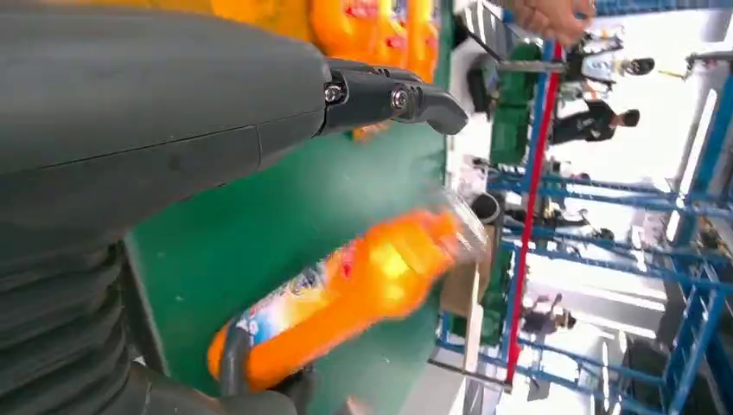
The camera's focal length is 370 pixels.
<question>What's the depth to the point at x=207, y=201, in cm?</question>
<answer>36.1 cm.</answer>
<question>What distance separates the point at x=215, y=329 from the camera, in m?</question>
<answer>0.396 m.</answer>
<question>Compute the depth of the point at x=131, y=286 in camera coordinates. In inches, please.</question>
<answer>12.3 in.</answer>
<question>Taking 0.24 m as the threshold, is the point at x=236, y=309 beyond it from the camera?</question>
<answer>Yes.</answer>
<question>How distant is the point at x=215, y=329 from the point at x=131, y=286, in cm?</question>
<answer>11.1 cm.</answer>
